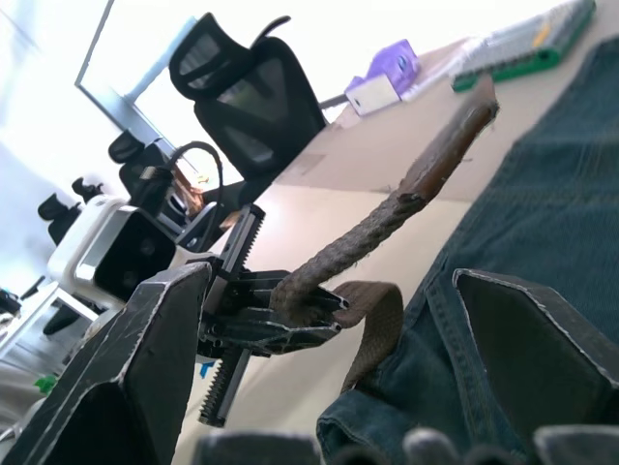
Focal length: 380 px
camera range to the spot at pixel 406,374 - 25.6 cm
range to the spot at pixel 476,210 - 34.3 cm
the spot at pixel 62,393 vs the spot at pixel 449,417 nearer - The spot at pixel 62,393
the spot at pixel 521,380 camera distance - 7.6 cm
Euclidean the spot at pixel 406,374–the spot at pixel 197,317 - 20.3 cm
